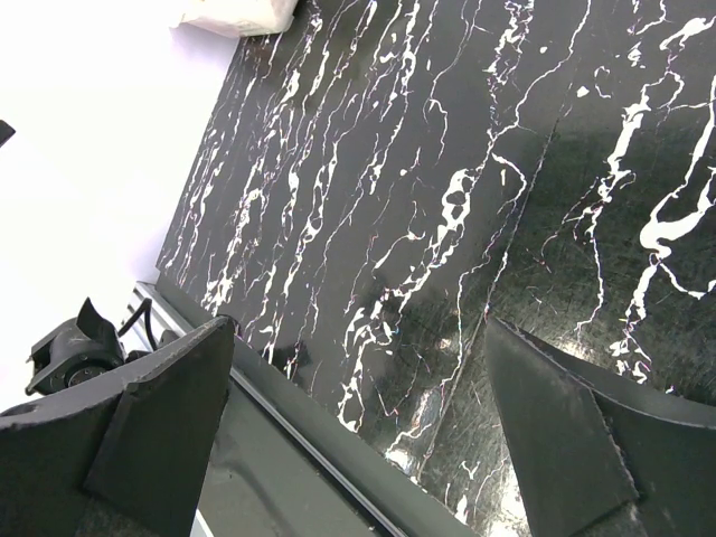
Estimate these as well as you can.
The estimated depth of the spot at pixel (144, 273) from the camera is 75 cm.
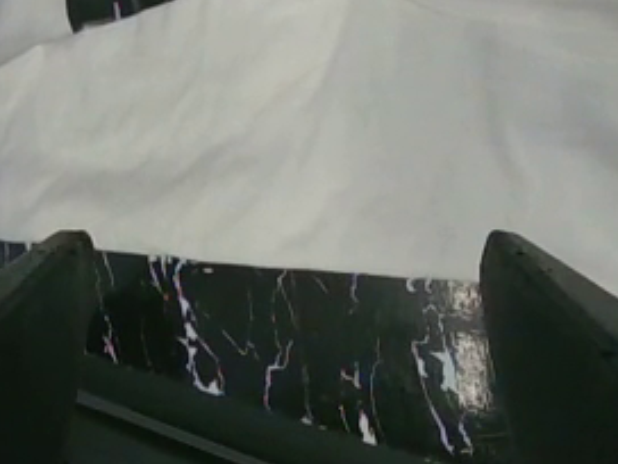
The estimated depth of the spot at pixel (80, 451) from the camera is 57 cm.
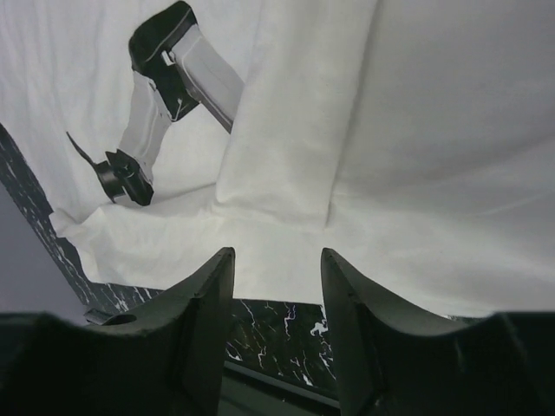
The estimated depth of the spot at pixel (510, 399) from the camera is 3 cm.
